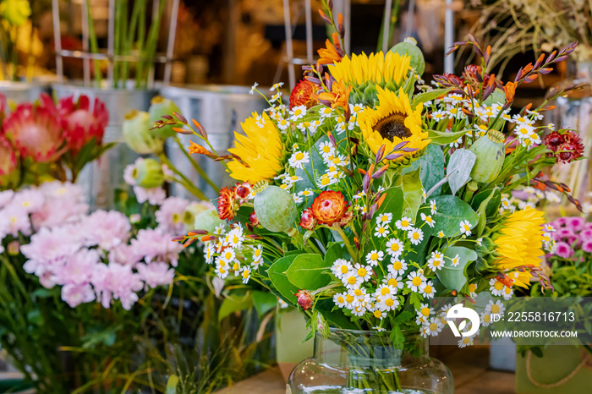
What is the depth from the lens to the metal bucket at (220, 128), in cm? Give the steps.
Edge pixels: (211, 85), (211, 198)
True span parallel to the image plane ≈ 16.9 cm
Apparent span = 198 - 85 = 113 px
Focal length ≈ 1400 px
Distance = focal length · true span / apparent span = 1400 · 16.9 / 113 = 209.4 cm
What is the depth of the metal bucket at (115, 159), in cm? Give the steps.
Edge pixels: (103, 87), (103, 209)
True span parallel to the image plane ≈ 19.2 cm
Apparent span = 209 - 87 = 122 px
Distance = focal length · true span / apparent span = 1400 · 19.2 / 122 = 220.3 cm
